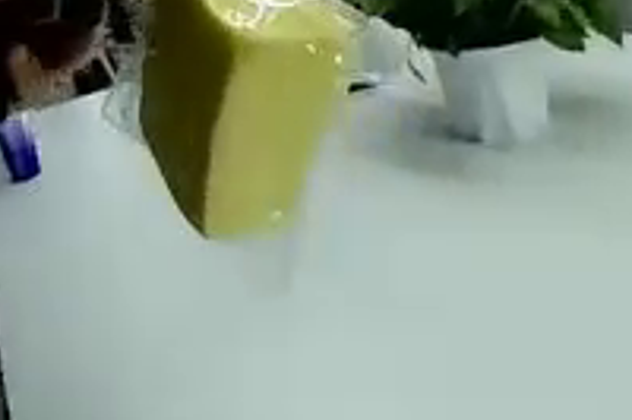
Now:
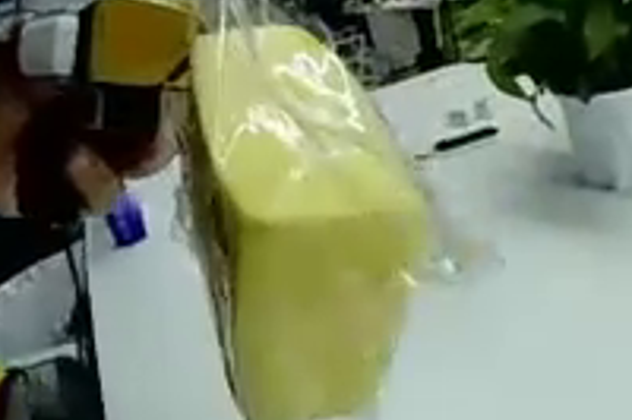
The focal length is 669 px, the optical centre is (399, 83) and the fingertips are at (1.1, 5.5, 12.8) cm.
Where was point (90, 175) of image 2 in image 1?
[25, 69]
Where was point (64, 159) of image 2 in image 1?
[5, 54]
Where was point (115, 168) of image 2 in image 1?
[46, 65]
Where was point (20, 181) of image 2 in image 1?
out of view
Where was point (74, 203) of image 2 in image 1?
[6, 97]
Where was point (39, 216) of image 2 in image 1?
out of view
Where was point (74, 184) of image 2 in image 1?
[11, 76]
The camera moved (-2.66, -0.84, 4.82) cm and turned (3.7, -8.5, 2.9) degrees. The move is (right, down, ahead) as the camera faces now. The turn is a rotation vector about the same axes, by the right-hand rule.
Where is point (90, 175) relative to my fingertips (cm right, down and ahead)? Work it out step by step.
Same point in image 1: (25, 69)
Lens distortion: too large to triangulate
Depth by eye ~ 25.9 cm
Right of the camera ~ -13.1 cm
Down from the camera ~ 3.9 cm
From the fingertips = (right, down, depth) - fingertips = (-13.1, 3.9, 25.9) - (1.1, 5.5, 12.8) = (-14.2, -1.6, 13.1) cm
Would the fingertips close on that exact spot? no
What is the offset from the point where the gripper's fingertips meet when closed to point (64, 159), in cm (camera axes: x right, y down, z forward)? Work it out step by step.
Same point in image 1: (5, 54)
Lens distortion: too large to triangulate
Depth by eye ~ 26.1 cm
Right of the camera ~ -14.4 cm
Down from the camera ~ 3.3 cm
From the fingertips = (right, down, depth) - fingertips = (-14.4, 3.3, 26.1) - (1.1, 5.5, 12.8) = (-15.5, -2.2, 13.3) cm
Would the fingertips close on that exact spot? no
